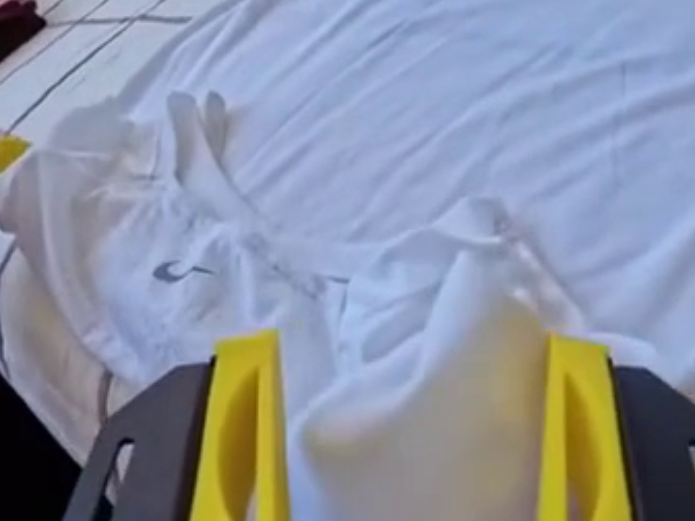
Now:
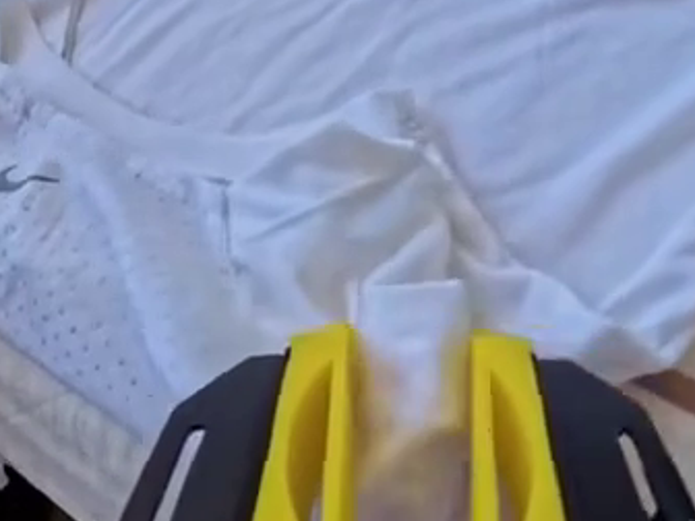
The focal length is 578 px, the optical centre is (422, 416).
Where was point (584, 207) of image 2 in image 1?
[662, 284]
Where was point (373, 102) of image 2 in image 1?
[468, 208]
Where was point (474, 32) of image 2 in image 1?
[558, 143]
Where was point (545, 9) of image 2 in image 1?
[619, 116]
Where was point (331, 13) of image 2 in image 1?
[435, 138]
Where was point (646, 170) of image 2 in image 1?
out of view
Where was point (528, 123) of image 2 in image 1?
[608, 216]
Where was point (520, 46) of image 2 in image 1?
[598, 151]
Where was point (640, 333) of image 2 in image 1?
out of view
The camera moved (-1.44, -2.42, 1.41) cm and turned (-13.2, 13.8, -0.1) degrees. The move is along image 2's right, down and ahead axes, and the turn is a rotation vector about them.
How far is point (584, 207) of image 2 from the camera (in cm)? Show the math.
Match in image 1: (662, 284)
Lens distortion: too large to triangulate
Depth by eye ≈ 18.3 cm
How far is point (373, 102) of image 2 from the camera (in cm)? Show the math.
Match in image 1: (468, 208)
Lens distortion: too large to triangulate
Depth by eye ≈ 17.7 cm
